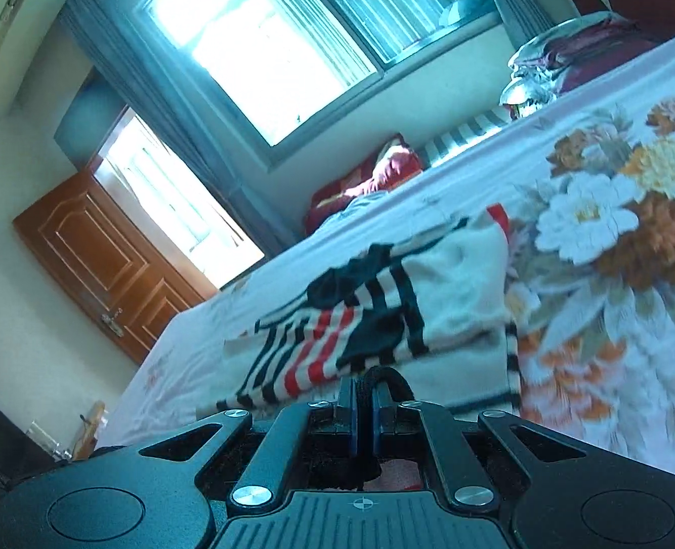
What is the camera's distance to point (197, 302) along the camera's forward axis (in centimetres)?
281.1

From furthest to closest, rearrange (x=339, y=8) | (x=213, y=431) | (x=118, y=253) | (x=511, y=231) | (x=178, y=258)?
(x=178, y=258), (x=118, y=253), (x=339, y=8), (x=511, y=231), (x=213, y=431)

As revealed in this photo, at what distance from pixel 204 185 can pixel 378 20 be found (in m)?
1.452

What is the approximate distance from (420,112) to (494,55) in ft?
1.753

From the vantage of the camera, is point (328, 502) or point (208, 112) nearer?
point (328, 502)

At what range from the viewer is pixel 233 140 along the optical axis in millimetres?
2145

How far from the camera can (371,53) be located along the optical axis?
183.1cm

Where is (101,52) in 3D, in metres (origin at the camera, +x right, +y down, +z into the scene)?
(-1.471, -1.372, 1.689)

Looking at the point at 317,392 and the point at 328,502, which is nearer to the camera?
the point at 328,502

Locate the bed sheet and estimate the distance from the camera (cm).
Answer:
[642,229], 25.9 cm

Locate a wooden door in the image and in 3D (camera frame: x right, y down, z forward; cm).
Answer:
[106,260], at (-163.2, -12.1, 231.1)

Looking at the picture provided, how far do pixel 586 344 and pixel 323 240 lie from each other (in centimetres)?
60.2

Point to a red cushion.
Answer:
(364, 184)

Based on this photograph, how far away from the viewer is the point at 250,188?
2242 mm

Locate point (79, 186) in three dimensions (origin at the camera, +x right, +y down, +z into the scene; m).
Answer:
(-1.932, -0.675, 2.292)

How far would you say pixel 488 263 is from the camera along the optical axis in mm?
363

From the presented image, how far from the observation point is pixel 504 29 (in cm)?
155.7

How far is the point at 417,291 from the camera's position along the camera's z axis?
16.45 inches

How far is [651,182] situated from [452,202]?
301 mm

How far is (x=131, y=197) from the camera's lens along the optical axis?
2.693 m
